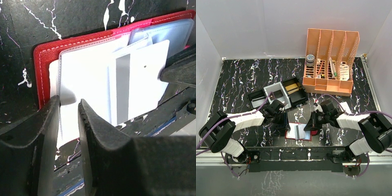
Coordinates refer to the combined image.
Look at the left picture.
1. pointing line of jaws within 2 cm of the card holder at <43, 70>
no
